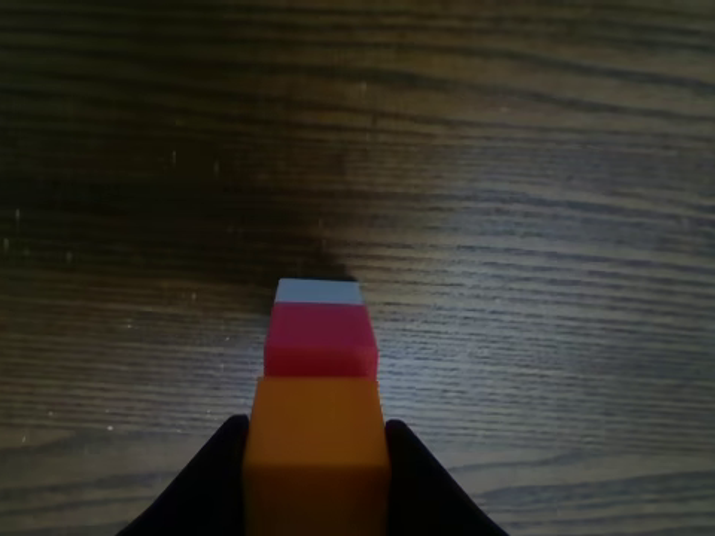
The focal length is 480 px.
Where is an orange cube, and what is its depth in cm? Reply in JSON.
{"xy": [315, 453], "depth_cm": 8.0}
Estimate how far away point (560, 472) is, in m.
0.177
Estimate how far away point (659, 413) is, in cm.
17.0
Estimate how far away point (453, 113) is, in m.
0.143
